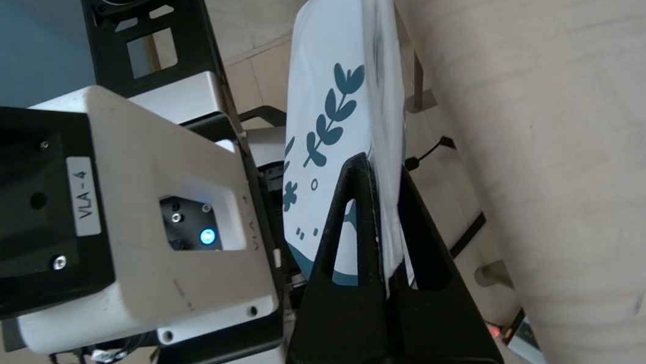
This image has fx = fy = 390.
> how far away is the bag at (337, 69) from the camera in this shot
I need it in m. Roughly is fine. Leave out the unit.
0.15
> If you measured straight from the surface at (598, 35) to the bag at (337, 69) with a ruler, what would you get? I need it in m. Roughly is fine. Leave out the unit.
0.18
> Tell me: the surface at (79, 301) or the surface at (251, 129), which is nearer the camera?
surface at (79, 301)
